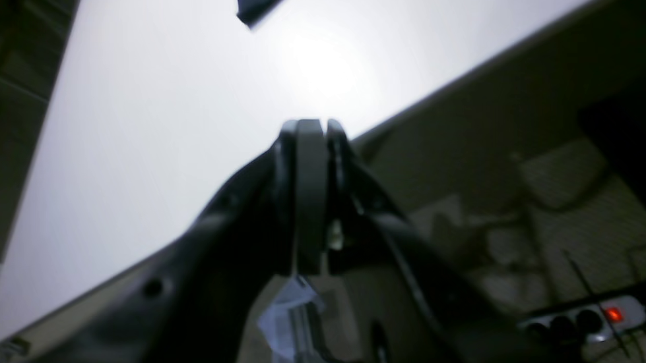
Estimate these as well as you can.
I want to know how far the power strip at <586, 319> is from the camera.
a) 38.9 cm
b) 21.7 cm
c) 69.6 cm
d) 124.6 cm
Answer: c) 69.6 cm
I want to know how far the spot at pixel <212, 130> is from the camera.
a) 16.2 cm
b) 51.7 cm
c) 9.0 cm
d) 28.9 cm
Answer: d) 28.9 cm
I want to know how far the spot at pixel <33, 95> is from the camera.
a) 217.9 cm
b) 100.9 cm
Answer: a) 217.9 cm
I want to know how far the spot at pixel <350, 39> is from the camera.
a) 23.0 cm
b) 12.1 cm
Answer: a) 23.0 cm
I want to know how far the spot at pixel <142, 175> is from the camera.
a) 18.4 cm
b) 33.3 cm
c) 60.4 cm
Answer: b) 33.3 cm
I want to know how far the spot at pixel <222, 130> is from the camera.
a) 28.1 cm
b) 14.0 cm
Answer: a) 28.1 cm
